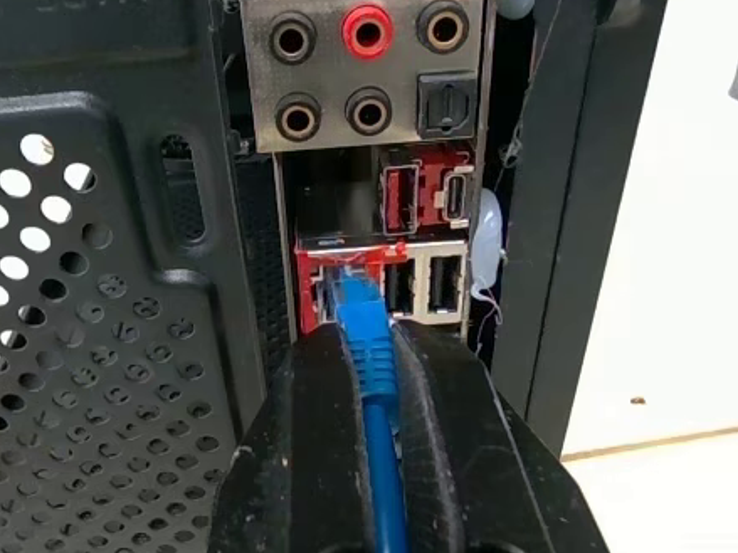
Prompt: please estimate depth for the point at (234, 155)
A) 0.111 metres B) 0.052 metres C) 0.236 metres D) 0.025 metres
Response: A) 0.111 metres

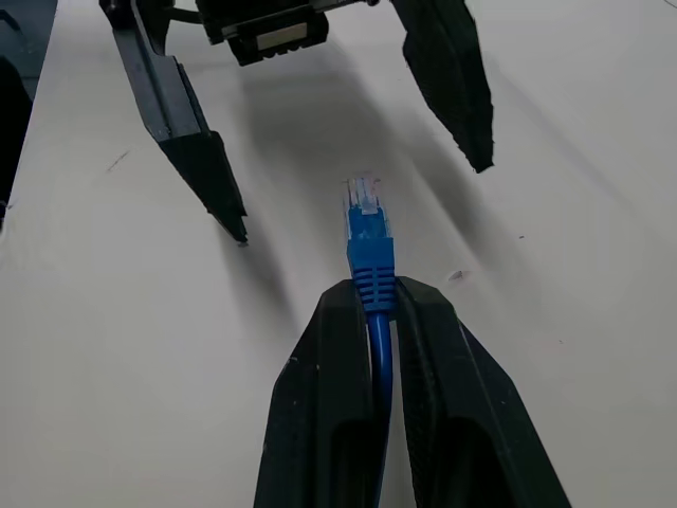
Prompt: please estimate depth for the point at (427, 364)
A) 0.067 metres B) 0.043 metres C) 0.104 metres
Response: A) 0.067 metres

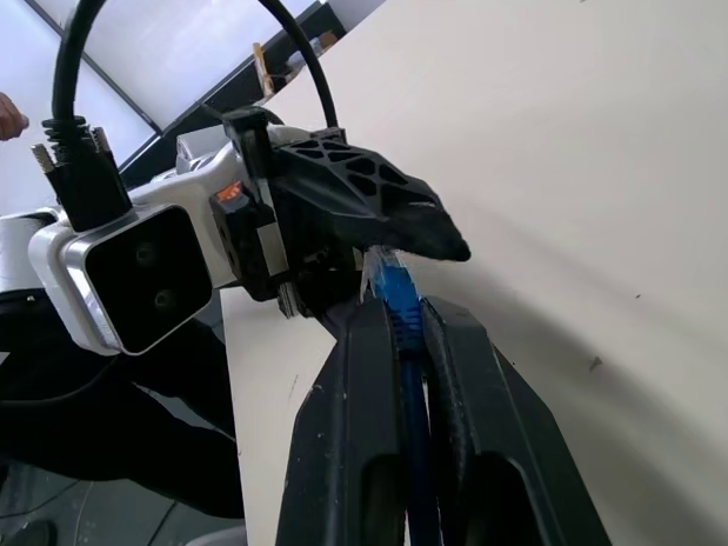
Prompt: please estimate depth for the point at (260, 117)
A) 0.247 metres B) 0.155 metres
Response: B) 0.155 metres

